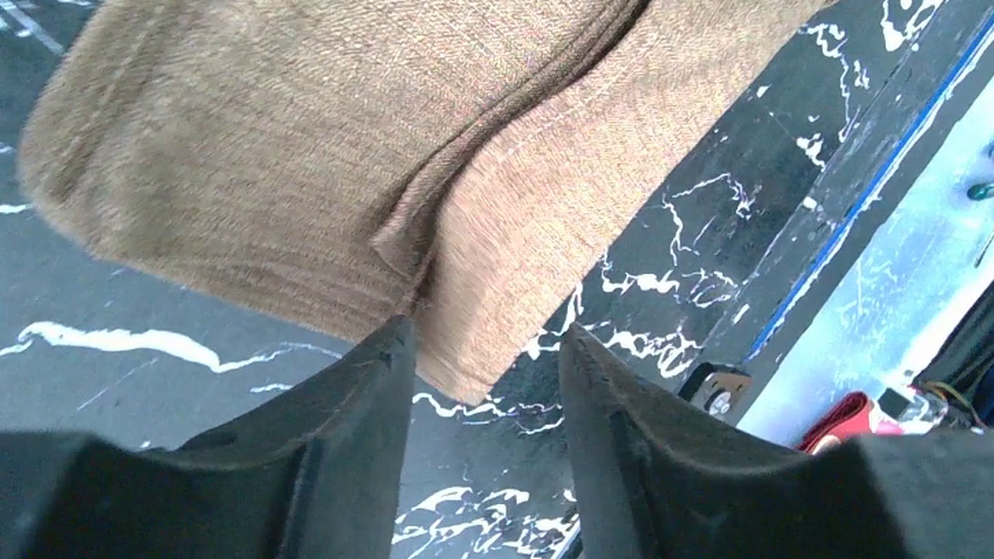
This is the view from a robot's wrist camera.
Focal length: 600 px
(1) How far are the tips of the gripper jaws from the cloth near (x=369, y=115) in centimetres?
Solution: The fingertips are 6.5 cm from the cloth near (x=369, y=115).
